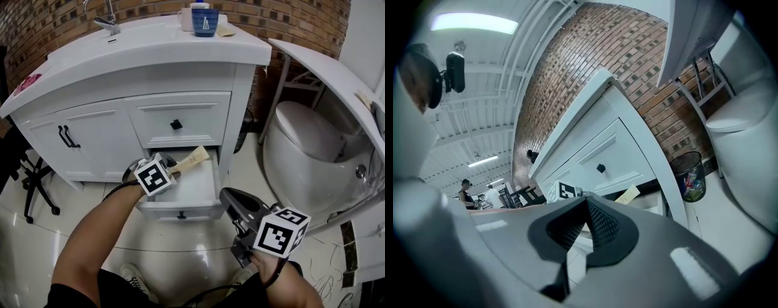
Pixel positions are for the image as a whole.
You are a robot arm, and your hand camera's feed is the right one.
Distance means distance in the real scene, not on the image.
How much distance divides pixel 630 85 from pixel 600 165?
26.45 inches

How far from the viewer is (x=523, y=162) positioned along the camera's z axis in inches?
98.14

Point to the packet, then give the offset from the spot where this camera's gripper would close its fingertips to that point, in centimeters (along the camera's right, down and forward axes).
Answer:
[628, 195], offset (13.7, 7.9, 14.6)

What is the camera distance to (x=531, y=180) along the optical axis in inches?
100.47

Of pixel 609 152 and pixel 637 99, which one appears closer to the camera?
pixel 609 152

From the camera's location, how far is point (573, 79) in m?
0.808

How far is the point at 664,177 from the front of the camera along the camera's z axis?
0.213 metres

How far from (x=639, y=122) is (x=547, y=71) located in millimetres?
1511

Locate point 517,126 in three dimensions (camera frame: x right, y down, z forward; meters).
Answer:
(-1.952, -0.737, 2.153)

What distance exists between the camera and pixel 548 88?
3.489ft

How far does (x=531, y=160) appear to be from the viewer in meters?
1.268

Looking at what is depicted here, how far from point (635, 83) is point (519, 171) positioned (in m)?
4.471

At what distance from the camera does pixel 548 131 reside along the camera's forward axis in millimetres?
1277

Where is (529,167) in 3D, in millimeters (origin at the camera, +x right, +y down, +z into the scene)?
(-1543, 405, 2233)

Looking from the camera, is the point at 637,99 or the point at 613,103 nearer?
the point at 613,103

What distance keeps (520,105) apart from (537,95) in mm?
876

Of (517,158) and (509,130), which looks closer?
(509,130)

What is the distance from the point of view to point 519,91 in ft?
4.855
